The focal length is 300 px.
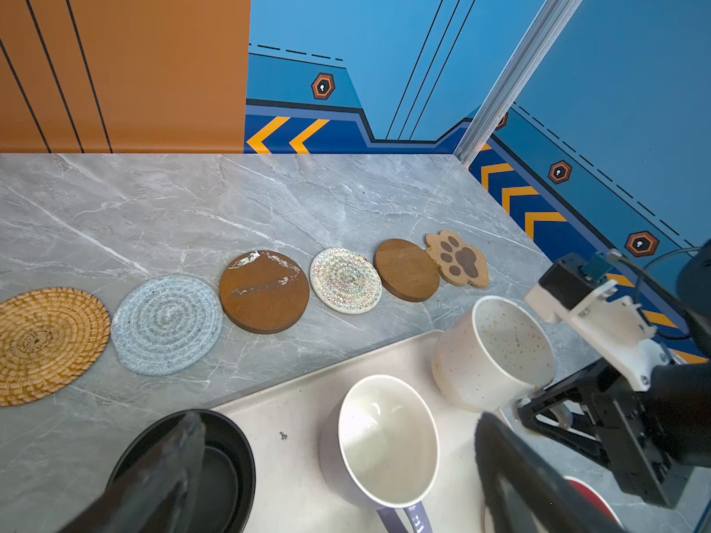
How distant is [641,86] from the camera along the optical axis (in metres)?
0.551

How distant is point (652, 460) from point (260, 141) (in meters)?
0.607

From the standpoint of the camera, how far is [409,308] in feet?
1.447

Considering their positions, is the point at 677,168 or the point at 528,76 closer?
the point at 677,168

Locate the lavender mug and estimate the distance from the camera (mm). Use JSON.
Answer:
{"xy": [379, 443], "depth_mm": 313}

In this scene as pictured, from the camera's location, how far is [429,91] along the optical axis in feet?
2.131

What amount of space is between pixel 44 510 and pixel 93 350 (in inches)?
4.49

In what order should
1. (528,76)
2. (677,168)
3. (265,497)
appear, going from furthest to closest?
(528,76) → (677,168) → (265,497)

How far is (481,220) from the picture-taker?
2.139ft

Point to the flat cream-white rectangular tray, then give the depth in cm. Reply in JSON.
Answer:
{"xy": [294, 416], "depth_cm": 30.4}

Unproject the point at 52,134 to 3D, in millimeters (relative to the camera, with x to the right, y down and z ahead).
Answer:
(-428, -174, 397)

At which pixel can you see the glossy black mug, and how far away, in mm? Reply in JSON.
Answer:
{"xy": [225, 465], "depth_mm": 257}

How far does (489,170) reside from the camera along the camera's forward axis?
80.5 cm

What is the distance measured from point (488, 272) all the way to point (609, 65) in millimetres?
438

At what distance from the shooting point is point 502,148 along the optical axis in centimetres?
76.7

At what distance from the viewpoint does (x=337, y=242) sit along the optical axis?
0.470 m

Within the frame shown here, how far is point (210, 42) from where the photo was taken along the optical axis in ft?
1.328

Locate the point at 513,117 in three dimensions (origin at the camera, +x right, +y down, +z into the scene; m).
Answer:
(0.378, -0.336, 0.734)

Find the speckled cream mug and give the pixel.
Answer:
(494, 352)

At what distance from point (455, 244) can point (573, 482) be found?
0.351m

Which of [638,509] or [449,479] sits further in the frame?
[638,509]
